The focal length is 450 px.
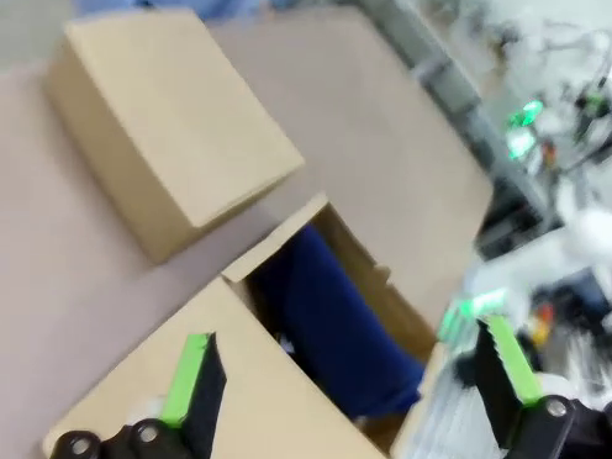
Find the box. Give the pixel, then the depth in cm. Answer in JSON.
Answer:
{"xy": [358, 258], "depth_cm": 52.3}

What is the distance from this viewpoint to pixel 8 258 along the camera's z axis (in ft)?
1.08

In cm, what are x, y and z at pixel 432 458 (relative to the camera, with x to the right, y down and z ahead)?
(22.2, 41.2, 70.8)

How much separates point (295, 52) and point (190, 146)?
1.472 ft

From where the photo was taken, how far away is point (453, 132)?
1.05 m

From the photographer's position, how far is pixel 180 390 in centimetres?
10.9

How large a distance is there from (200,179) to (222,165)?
30 mm

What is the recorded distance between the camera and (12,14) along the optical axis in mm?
1317

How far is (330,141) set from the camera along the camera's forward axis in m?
0.70

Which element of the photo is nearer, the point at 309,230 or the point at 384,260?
the point at 309,230

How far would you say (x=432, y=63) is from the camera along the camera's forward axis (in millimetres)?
2009

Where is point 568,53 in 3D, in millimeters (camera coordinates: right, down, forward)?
(1921, -1296, 2721)

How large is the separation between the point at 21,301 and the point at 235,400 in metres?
0.20

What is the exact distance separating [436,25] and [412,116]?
1.15 m

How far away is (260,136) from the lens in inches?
18.25

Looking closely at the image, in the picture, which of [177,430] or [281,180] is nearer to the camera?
[177,430]

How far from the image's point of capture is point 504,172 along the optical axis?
6.057ft

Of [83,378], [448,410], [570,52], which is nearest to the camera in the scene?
[83,378]
